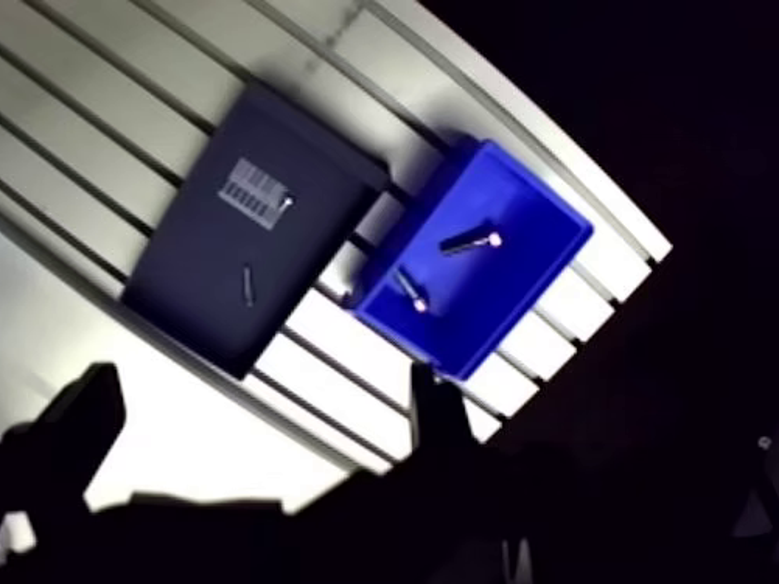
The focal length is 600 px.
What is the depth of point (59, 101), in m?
0.42
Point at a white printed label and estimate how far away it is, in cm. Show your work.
Location: (252, 191)
Edges: (229, 176), (283, 212)
Apparent size = √((283 − 229)² + (212 − 176)²) = 65 px
Physical size ≈ 5.1 cm
Distance = focal length × physical size ÷ apparent size = 600 × 5.1 ÷ 65 = 47.1 cm
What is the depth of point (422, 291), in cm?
48.9
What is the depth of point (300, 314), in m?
0.50
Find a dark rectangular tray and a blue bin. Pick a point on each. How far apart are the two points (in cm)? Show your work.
Dark rectangular tray: at (274, 157), depth ≈ 43.8 cm
Blue bin: at (481, 285), depth ≈ 48.0 cm
Gap in the image plane ≈ 18.8 cm
Depth gap = 48.0 − 43.8 = 4.2 cm
Total distance = √(gap in the image plane² + depth gap²) = √(18.8² + 4.2²) = 19.3 cm
